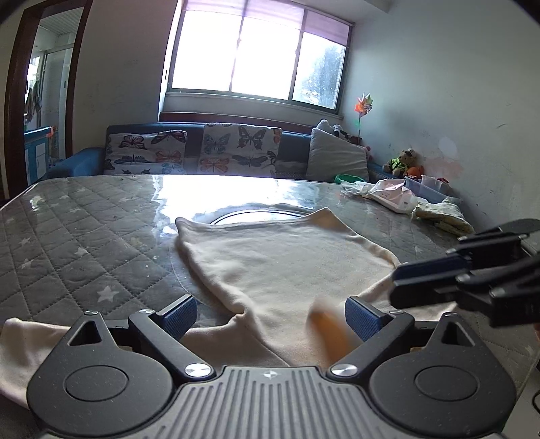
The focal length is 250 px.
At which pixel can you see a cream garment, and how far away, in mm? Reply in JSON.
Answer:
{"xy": [287, 270], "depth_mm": 300}

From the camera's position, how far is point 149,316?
0.302 ft

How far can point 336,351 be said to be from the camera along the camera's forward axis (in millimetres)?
183

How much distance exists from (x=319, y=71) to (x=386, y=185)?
2735mm

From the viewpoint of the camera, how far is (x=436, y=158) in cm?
166.3

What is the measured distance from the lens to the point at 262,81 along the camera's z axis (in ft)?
8.109

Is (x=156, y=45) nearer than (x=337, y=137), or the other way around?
(x=156, y=45)

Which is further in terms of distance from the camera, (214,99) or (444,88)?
(214,99)

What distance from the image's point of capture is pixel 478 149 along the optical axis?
127.7 cm

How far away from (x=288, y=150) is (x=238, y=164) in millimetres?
484

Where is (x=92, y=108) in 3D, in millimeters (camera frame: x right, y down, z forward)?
(-1441, -1028, 1433)

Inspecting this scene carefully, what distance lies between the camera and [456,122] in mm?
1412

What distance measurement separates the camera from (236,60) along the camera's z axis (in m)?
2.256

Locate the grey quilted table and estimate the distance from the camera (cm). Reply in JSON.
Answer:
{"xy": [84, 230], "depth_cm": 30.0}

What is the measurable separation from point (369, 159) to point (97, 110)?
2610 millimetres

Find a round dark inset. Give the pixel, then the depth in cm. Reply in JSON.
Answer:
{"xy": [257, 216], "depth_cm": 43.6}

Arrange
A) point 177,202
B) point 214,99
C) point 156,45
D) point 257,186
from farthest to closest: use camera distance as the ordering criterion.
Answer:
point 214,99 → point 156,45 → point 257,186 → point 177,202

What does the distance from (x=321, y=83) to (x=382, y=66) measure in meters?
0.851

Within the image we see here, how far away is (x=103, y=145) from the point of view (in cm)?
160.6

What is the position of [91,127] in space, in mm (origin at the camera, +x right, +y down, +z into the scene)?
(-1463, -882, 1503)
